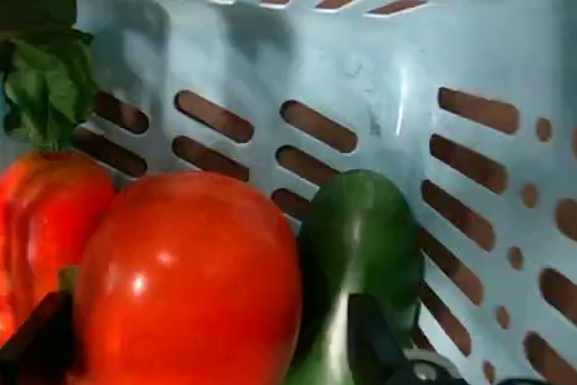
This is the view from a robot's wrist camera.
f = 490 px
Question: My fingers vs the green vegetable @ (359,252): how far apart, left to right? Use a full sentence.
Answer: Relative to the jaws, the side-to-side position of the green vegetable @ (359,252) is 48 millimeters to the right.

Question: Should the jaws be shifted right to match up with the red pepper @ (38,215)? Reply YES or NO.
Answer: NO

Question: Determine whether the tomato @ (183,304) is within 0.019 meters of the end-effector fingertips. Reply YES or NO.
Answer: NO

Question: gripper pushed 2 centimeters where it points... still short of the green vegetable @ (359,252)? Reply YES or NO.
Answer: NO

